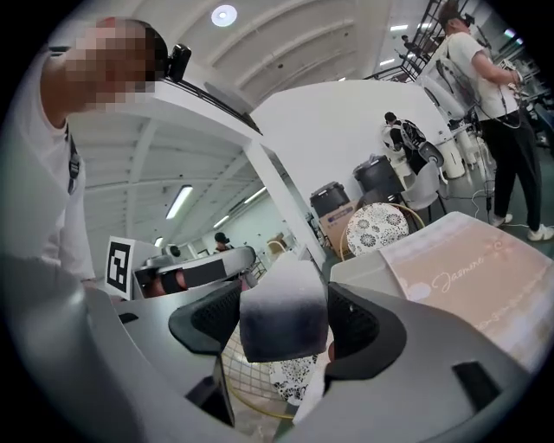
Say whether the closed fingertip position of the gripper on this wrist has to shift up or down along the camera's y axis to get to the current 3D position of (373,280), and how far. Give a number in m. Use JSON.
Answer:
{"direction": "down", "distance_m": 0.141}

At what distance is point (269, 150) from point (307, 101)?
1.356 meters

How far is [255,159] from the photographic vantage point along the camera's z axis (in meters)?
1.941

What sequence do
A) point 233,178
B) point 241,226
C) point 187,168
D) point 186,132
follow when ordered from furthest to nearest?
point 241,226 → point 233,178 → point 187,168 → point 186,132

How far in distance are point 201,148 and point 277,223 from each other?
13.802 ft

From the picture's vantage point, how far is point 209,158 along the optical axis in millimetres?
2008

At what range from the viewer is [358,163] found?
2.139 m

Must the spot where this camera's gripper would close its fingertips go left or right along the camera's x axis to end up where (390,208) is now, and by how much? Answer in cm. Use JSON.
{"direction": "right", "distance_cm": 70.1}

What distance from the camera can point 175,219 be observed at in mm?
3071

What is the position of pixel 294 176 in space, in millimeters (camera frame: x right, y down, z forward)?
(283, -932, 2645)

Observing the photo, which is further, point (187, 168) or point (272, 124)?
point (272, 124)

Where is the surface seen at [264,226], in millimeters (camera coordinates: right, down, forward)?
(-741, 253, 5741)

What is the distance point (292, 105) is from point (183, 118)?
237.0 cm

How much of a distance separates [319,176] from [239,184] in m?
2.526

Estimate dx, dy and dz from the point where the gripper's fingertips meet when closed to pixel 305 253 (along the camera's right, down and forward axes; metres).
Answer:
(0.309, 0.369, 1.499)

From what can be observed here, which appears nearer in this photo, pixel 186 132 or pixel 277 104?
pixel 186 132

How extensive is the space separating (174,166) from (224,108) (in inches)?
57.45

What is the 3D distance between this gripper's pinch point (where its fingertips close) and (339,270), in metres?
0.488

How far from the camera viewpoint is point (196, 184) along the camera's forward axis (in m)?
2.441

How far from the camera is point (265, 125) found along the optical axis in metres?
2.584

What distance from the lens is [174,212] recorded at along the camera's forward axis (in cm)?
221.9

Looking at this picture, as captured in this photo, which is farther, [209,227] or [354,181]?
[209,227]

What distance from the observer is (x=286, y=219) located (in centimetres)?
196.5

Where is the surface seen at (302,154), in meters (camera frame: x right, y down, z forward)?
(0.434, -1.348, 2.479)

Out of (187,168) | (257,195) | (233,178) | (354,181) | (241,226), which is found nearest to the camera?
(187,168)

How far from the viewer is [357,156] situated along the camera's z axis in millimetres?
2114

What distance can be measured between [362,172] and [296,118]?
71.31 inches
